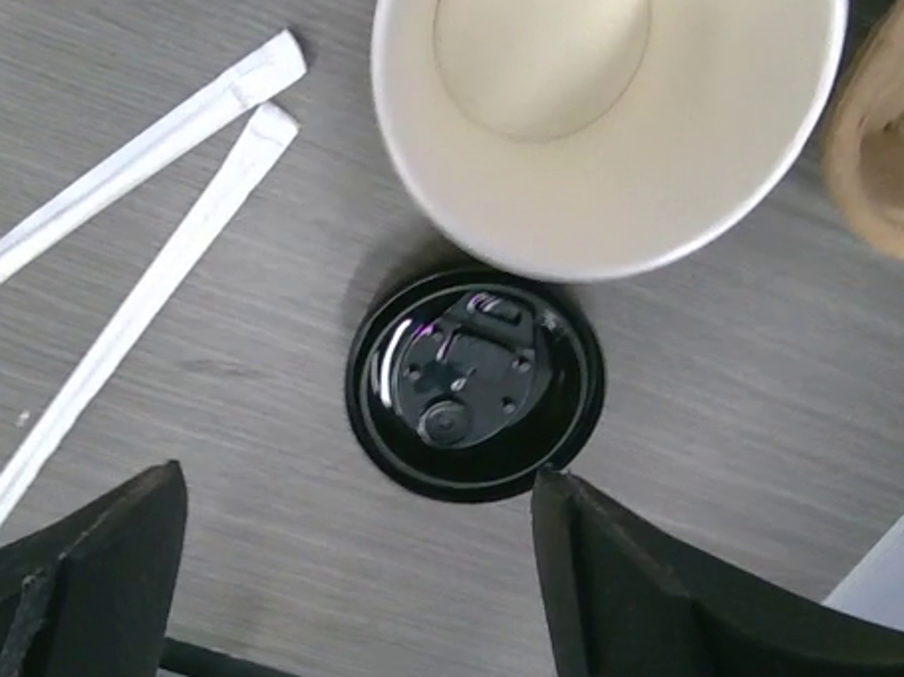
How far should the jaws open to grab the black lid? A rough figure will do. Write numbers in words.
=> eighty-nine millimetres
